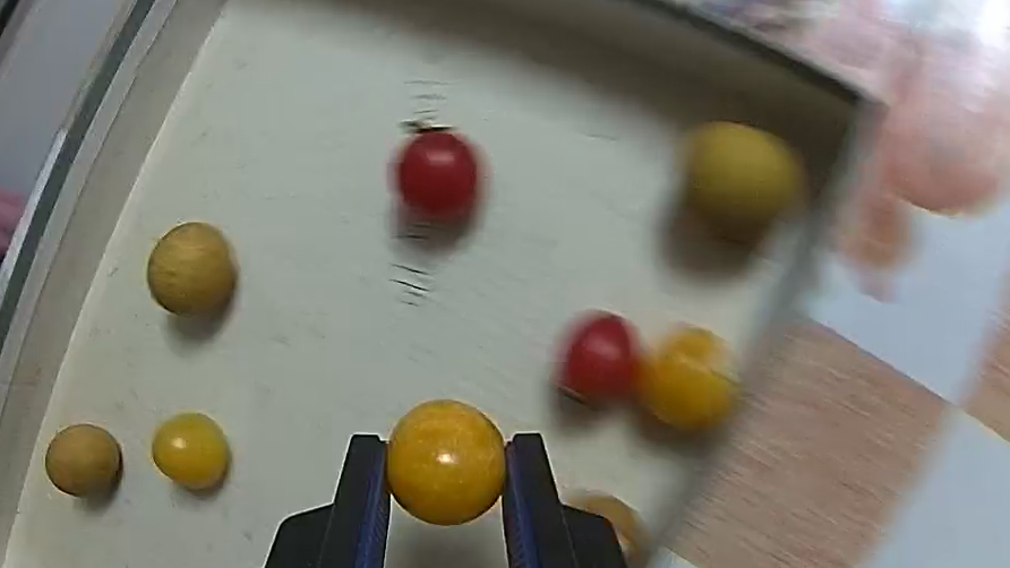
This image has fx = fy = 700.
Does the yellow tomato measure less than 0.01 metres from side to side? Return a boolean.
false
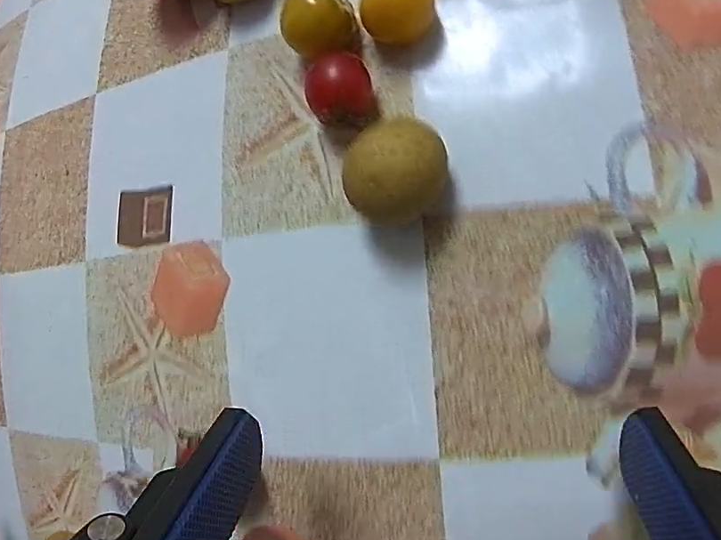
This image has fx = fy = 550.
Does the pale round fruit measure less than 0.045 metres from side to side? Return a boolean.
true
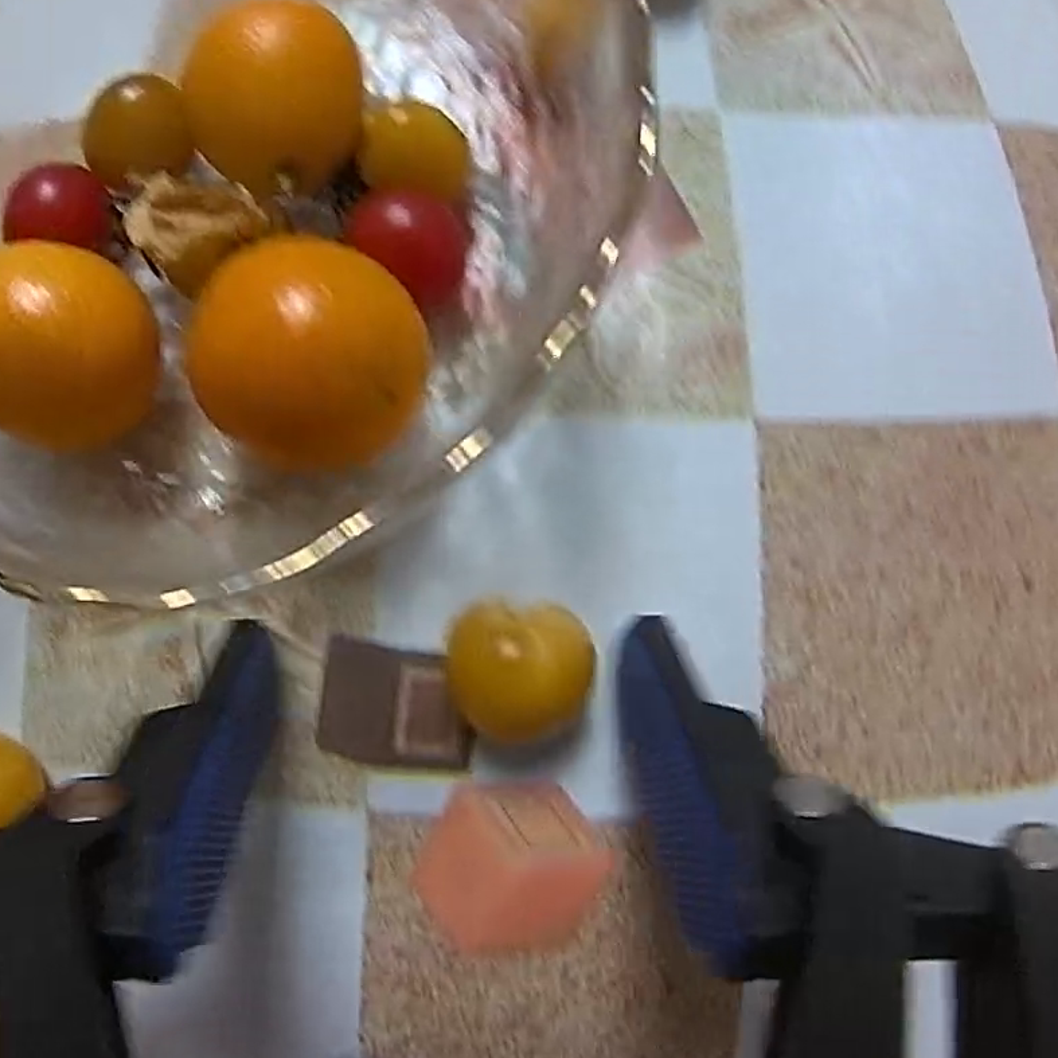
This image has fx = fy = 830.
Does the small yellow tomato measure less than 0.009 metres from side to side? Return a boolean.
false
